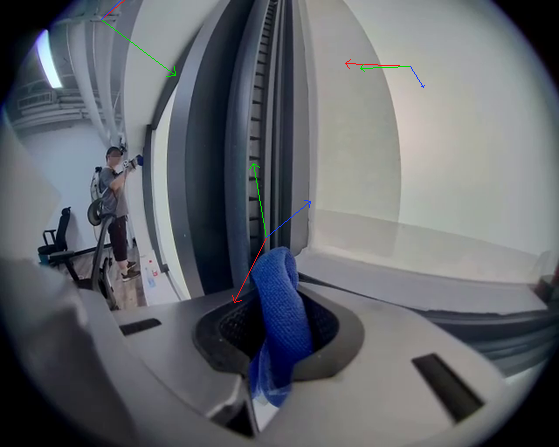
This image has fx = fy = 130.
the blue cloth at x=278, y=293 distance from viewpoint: 75 mm.
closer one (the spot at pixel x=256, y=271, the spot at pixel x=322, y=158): The spot at pixel x=256, y=271.
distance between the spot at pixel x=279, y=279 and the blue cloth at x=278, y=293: 9 mm.
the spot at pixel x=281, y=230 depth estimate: 110 mm.
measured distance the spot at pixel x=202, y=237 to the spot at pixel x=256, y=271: 50 mm.
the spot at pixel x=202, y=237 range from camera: 93 mm.
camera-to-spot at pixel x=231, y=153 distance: 85 mm.
